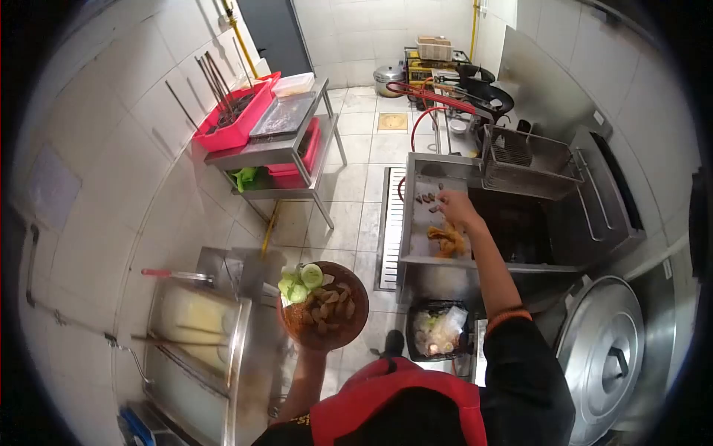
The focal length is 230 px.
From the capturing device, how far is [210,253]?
2.647 ft

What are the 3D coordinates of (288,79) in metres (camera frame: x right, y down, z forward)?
(-0.447, -0.924, 1.192)

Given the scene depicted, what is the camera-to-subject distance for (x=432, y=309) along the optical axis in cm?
96.9

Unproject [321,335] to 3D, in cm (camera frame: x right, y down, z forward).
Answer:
(-6.8, 19.9, 37.7)

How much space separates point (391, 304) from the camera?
1.36 m

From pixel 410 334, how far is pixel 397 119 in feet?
6.89

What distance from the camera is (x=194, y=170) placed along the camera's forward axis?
1.00m

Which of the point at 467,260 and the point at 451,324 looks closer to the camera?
the point at 467,260

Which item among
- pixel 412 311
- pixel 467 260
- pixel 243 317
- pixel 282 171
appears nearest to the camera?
pixel 467 260

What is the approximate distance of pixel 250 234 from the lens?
1.54 meters

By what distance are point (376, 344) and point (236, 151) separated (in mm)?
1358

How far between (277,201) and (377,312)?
1.16 meters

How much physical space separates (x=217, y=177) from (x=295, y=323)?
117.4 centimetres

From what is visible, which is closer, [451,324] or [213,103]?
[451,324]

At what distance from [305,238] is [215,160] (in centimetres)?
86.4

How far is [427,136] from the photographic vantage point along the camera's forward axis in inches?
77.60

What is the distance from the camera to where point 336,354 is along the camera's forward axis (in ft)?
4.07

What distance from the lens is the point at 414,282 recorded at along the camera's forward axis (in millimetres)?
1007

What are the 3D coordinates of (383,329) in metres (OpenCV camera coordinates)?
(0.149, 0.633, 1.290)

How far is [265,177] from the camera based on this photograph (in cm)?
137.6

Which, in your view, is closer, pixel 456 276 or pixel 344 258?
pixel 456 276

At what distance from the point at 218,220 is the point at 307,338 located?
3.847ft

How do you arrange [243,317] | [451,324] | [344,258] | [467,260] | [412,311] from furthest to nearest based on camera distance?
[344,258] → [412,311] → [451,324] → [243,317] → [467,260]
